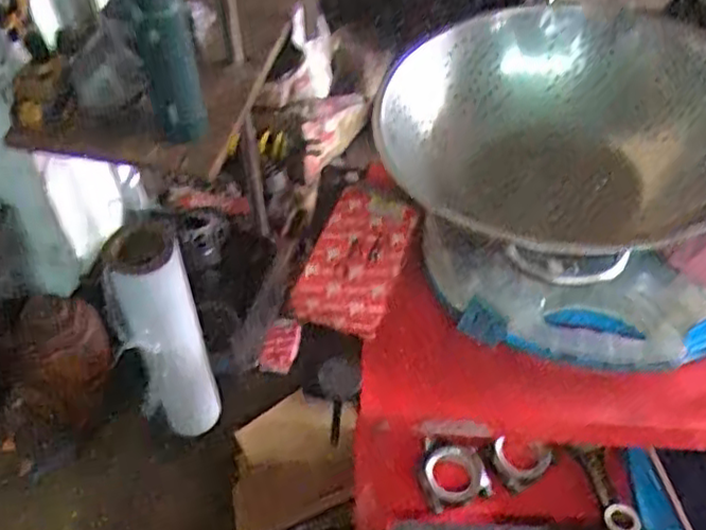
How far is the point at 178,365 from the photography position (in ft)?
4.019

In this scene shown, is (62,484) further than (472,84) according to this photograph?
Yes

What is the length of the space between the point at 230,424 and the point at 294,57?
75.5 cm

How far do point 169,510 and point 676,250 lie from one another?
1138 millimetres

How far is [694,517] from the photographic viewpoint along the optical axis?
0.882 m

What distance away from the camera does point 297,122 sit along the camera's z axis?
167.1cm

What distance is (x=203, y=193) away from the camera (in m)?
1.548

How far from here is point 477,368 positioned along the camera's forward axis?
667 mm

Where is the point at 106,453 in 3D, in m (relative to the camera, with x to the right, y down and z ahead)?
(-0.478, 0.365, 1.385)

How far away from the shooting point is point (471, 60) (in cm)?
77.8

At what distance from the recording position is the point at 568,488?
0.935 m

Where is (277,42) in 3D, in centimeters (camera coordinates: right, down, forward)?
(-13.7, -40.0, 128.6)

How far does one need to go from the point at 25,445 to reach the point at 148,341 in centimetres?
42.0

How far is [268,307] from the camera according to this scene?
146.0 cm

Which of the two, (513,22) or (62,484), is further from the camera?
(62,484)

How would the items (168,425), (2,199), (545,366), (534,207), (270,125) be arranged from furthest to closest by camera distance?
(270,125) > (168,425) > (2,199) > (534,207) > (545,366)

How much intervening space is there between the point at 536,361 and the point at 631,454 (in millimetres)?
363

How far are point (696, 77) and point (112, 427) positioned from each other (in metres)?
1.143

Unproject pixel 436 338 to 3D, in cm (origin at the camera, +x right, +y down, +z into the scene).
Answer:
(7.9, 7.0, 67.7)

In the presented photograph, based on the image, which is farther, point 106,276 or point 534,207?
point 106,276

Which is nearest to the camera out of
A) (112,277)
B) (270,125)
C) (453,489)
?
(453,489)

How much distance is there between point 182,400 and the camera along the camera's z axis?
132.2 cm

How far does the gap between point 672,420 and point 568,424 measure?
0.320 ft
